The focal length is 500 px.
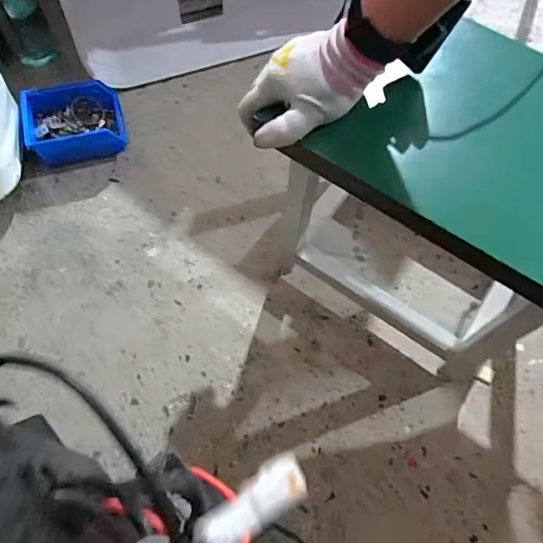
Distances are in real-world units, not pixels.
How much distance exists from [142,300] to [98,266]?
8.1 cm

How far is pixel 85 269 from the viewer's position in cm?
69.5

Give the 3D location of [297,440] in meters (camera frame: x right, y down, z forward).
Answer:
(0.031, 0.204, 0.616)

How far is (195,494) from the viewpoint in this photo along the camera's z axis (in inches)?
15.59

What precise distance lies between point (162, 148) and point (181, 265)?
0.21 m

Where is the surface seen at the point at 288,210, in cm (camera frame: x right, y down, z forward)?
(2.5, -9.2, 75.7)

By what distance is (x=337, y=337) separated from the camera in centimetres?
67.8

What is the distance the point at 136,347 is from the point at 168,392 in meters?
0.07

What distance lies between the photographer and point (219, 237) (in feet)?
2.40

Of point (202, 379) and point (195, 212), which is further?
point (195, 212)

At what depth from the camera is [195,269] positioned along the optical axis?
71.0cm

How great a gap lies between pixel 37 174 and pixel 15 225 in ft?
0.29

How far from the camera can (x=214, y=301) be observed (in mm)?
690

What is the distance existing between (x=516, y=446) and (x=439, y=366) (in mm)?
130

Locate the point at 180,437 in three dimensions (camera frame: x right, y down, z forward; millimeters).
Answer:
(-111, 199, 608)

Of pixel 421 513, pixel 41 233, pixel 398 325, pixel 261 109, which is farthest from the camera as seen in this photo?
pixel 41 233

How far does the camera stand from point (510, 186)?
0.47 meters

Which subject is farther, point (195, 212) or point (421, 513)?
point (195, 212)

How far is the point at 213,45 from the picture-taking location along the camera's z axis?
88.5 centimetres

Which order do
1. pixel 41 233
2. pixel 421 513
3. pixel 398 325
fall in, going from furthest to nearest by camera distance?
pixel 41 233
pixel 398 325
pixel 421 513

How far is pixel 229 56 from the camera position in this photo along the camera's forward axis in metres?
0.88

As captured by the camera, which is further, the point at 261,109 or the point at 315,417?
the point at 315,417

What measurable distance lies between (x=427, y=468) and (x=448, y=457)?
3.1 centimetres
